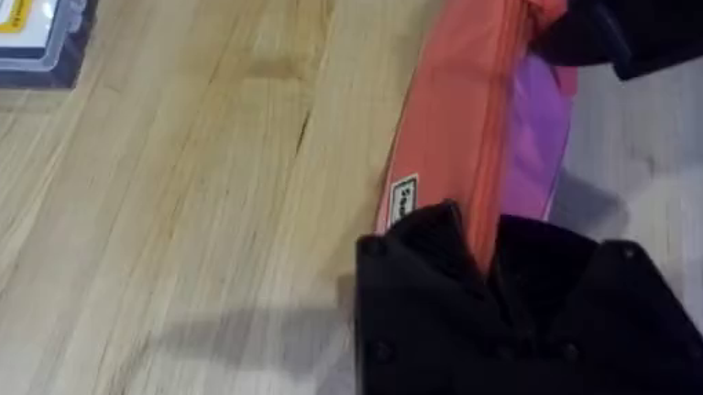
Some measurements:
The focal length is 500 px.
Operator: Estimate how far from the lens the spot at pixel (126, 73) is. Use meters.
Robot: 0.320 m
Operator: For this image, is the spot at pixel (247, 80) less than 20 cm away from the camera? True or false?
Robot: False
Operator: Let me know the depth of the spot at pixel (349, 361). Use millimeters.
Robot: 263 mm
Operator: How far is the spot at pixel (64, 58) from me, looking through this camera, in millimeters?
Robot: 302 mm
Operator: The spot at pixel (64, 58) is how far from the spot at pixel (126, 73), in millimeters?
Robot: 35 mm
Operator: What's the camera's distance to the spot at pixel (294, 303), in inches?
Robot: 10.7 in
